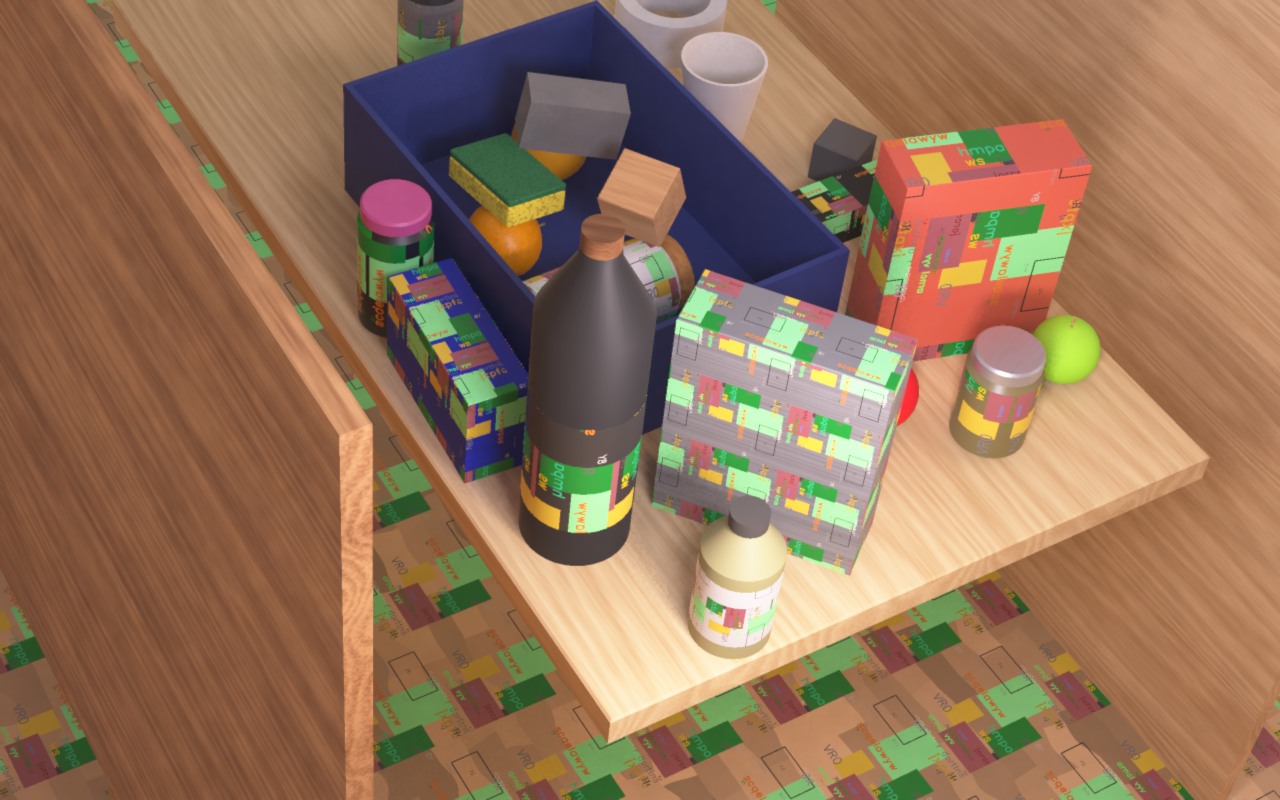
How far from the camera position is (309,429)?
127.0 centimetres

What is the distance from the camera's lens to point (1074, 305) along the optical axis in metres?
2.367

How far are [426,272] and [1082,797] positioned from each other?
3.555 ft

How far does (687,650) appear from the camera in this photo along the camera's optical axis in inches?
65.85

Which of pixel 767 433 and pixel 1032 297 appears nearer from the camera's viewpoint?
pixel 767 433

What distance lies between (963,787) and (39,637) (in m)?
1.034

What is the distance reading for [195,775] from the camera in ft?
6.311

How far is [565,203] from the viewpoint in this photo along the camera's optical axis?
200.4 centimetres

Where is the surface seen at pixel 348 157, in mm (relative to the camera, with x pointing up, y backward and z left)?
(213, -1960, 257)

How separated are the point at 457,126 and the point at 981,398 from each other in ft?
1.818

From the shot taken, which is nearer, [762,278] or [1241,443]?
[762,278]

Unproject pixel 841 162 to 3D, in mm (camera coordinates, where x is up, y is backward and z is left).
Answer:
(216, -2028, -183)

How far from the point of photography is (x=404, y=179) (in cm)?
187.1

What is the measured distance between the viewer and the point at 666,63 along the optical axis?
2153 millimetres

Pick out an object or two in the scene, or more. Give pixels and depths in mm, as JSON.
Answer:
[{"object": "bottle", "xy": [737, 581], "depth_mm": 1604}]

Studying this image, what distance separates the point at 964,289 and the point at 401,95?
0.519 meters

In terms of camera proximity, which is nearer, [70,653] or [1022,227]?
[1022,227]

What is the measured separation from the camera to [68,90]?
1508 millimetres
